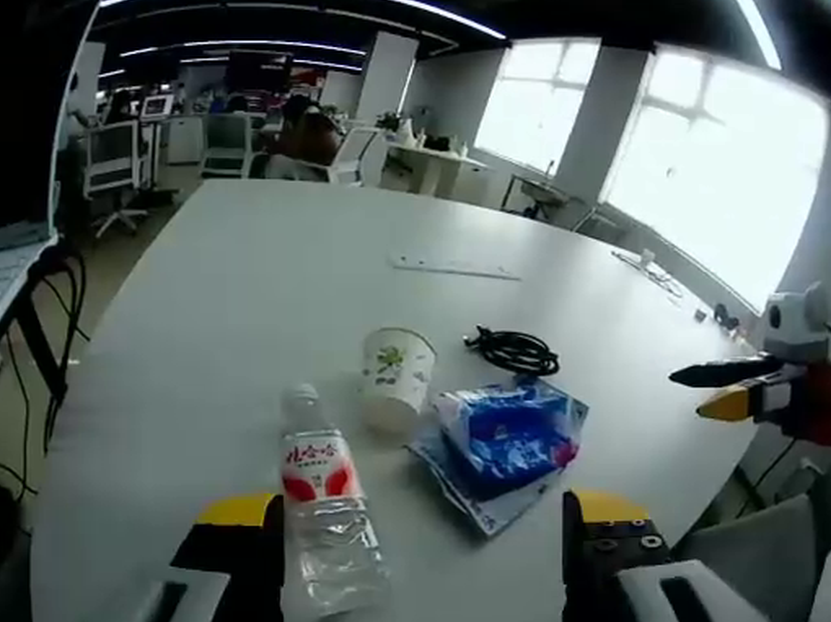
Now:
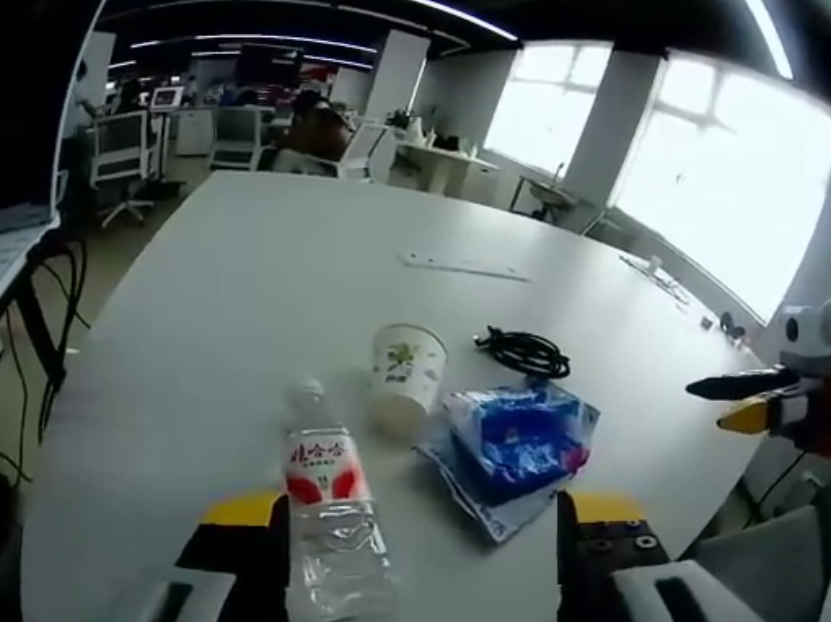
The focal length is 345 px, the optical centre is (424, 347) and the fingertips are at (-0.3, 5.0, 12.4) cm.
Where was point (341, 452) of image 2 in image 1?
[334, 452]
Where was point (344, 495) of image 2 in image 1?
[337, 493]
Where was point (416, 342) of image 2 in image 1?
[405, 345]
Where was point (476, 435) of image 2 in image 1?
[464, 433]
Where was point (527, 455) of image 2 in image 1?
[516, 451]
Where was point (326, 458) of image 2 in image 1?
[319, 458]
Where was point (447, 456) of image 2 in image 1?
[437, 454]
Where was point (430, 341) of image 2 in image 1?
[419, 343]
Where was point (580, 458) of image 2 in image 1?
[570, 453]
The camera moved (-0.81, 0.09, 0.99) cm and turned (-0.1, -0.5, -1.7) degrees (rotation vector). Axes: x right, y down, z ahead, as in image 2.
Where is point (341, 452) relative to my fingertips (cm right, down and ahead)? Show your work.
In image 1: (334, 452)
Lens distortion: small
With the camera's turn undone = (334, 452) rotated by (0.1, 0.5, 1.7) degrees = (334, 448)
Disparity in x = 334 - 341 = -7 px, too small to triangulate
Depth ≈ 20.2 cm
Right of the camera ≈ -5.1 cm
Down from the camera ≈ 6.5 cm
Offset = (right, down, depth) - fingertips = (-5.1, 6.5, 20.2) - (-0.3, 5.0, 12.4) = (-4.8, 1.5, 7.8) cm
Between the fingers? no
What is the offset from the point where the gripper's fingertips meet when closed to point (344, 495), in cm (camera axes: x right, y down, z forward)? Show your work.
In image 1: (337, 493)
Lens distortion: small
With the camera's turn undone = (337, 493) rotated by (0.1, 0.5, 1.7) degrees = (336, 489)
Disparity in x = 336 - 344 = -8 px, too small to triangulate
Depth ≈ 18.0 cm
Right of the camera ≈ -4.6 cm
Down from the camera ≈ 8.4 cm
Offset = (right, down, depth) - fingertips = (-4.6, 8.4, 18.0) - (-0.3, 5.0, 12.4) = (-4.3, 3.4, 5.6) cm
Between the fingers? no
